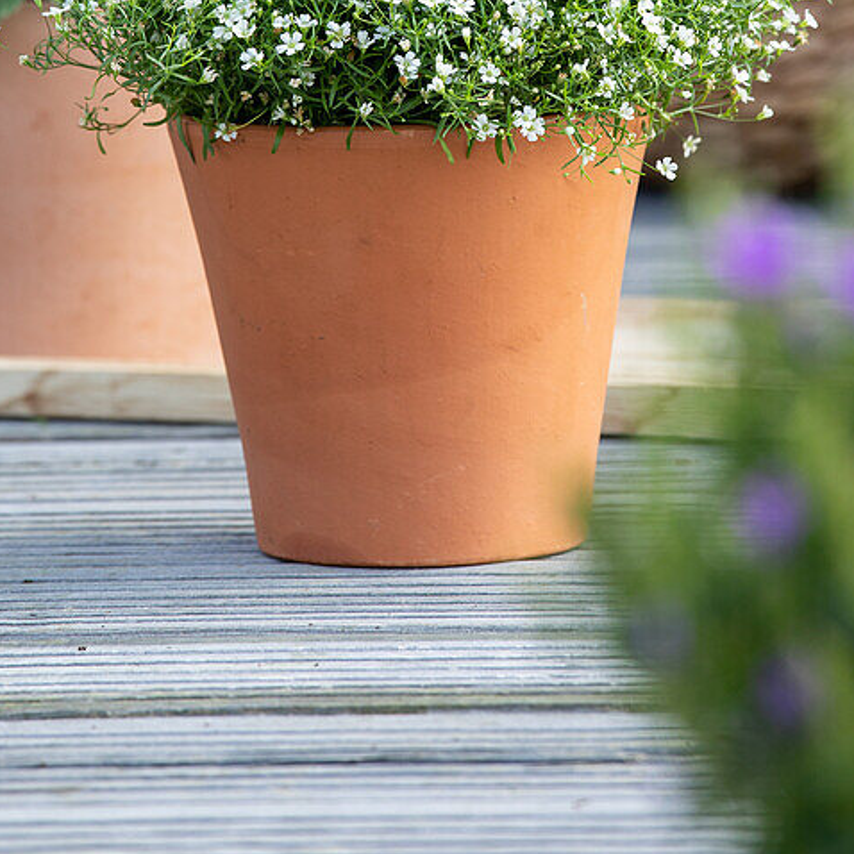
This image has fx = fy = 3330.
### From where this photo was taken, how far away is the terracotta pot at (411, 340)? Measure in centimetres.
96.8 cm.

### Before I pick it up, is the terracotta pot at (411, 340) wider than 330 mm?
No.

